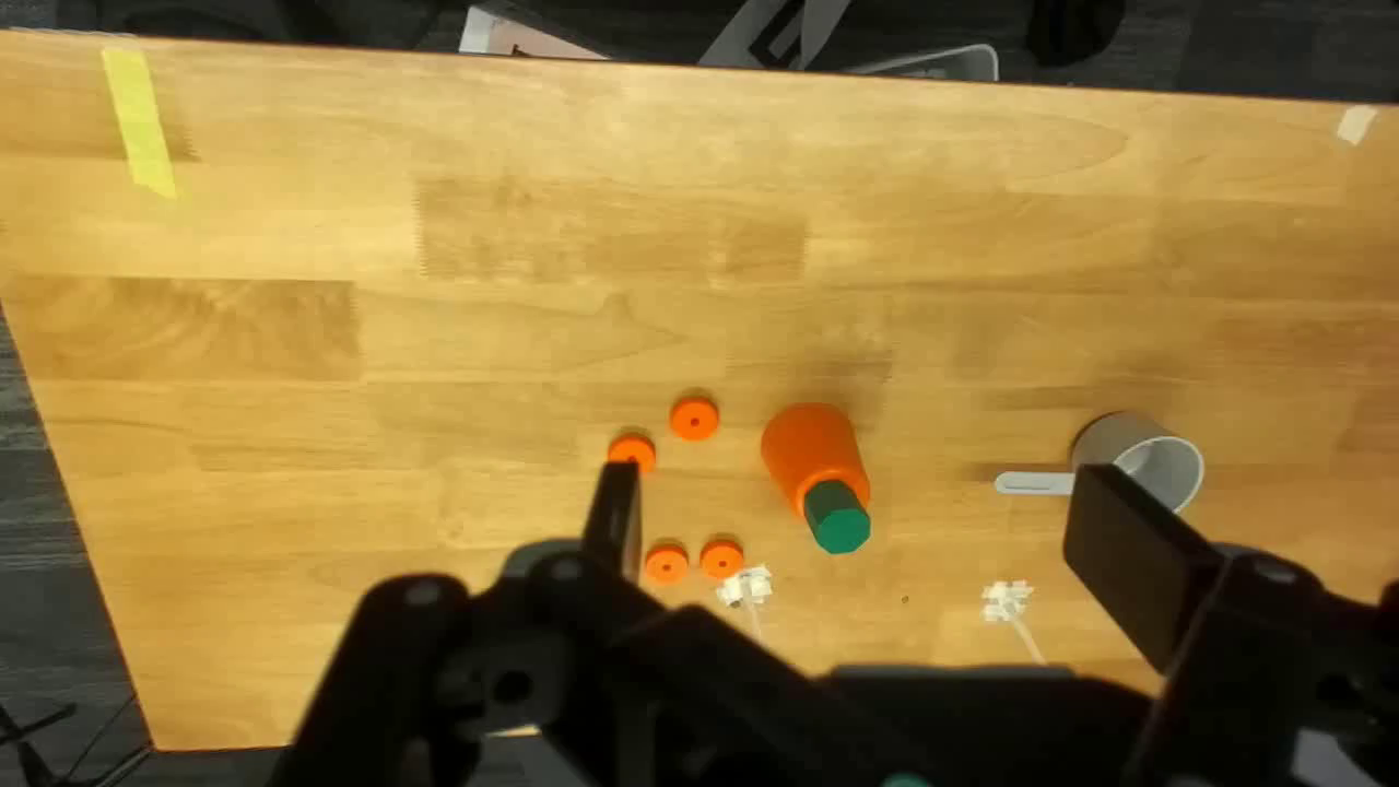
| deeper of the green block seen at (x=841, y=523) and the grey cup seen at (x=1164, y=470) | The grey cup. |
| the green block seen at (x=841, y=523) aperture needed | 5.0 cm. |
